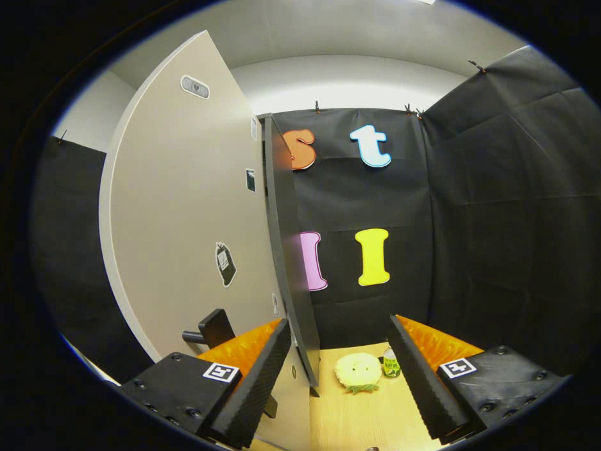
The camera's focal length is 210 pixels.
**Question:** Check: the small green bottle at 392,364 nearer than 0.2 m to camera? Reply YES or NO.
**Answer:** NO

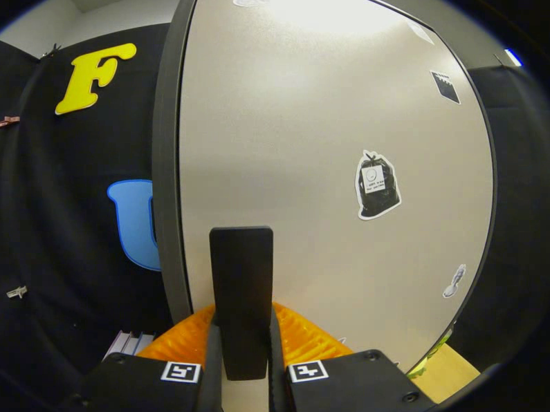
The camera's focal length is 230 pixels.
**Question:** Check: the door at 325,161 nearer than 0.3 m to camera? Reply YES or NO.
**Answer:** YES

